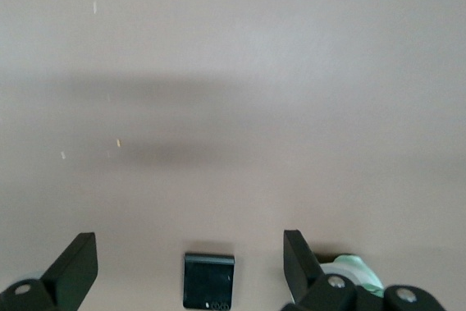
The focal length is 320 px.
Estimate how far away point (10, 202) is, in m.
0.453
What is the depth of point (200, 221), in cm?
44.6
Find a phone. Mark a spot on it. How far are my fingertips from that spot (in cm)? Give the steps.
Where the fingertips would meet: pixel (190, 236), depth ≈ 16.4 cm
Phone: pixel (210, 281), depth ≈ 45.0 cm
Forward = object depth - fingertip depth = 45.0 - 16.4 = 28.6 cm
Right of the fingertips ≈ 1.0 cm
Down from the fingertips ≈ 16.9 cm
Total distance = √(forward² + right² + down²) = √(28.6² + 1.0² + 16.9²) = 33.2 cm
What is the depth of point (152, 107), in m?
0.421
